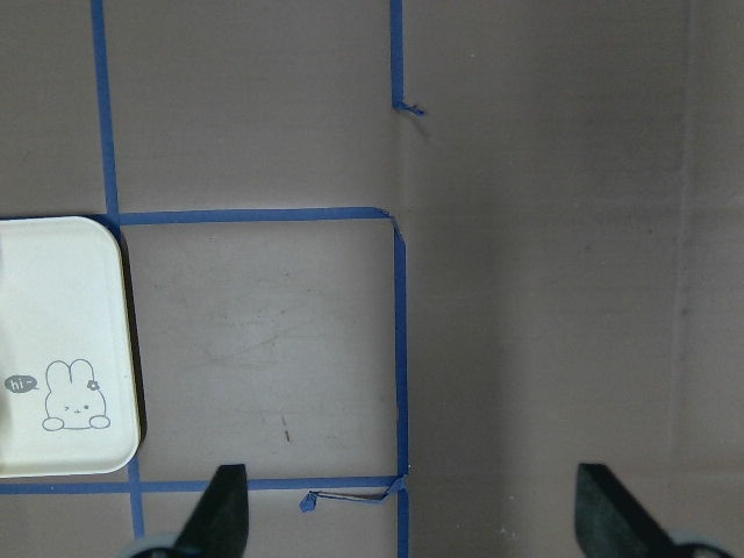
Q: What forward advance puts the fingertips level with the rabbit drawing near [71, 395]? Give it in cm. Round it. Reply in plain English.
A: The along-axis distance from the fingertips to the rabbit drawing near [71, 395] works out to 30 cm.
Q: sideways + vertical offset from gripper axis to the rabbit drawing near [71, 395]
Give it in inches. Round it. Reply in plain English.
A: The alignment correction needed for the rabbit drawing near [71, 395] in gripper coordinates is 11 in left and 3 in down.
